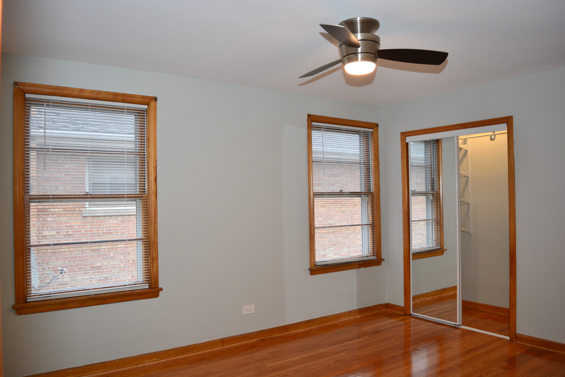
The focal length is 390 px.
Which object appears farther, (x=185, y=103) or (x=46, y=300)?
(x=185, y=103)

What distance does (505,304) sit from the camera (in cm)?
428

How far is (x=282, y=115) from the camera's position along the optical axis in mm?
4395

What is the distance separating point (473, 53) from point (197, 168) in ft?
8.72

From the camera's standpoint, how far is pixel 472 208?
14.6 feet

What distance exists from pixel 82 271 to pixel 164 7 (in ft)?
7.38

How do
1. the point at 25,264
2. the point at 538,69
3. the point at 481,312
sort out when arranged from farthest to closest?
the point at 481,312 > the point at 538,69 > the point at 25,264

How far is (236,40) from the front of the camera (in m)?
2.96

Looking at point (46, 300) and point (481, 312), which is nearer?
point (46, 300)

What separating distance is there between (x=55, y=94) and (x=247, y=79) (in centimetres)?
171

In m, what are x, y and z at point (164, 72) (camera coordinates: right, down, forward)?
(-1.10, -1.08, 3.66)

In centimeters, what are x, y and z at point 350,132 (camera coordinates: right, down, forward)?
(87, -71, 498)

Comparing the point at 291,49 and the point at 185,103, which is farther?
the point at 185,103

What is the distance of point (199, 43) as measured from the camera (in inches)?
118

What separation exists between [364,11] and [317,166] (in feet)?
7.58

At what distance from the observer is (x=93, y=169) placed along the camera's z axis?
3416 millimetres

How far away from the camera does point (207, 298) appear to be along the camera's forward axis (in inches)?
151

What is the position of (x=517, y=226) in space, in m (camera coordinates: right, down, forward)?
(2.36, 0.38, 3.94)

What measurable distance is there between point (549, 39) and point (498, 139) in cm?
141

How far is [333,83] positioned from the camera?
13.6 feet

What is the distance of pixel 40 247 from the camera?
3.19 meters

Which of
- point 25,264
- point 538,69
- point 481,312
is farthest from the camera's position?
point 481,312

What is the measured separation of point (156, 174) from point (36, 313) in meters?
1.45
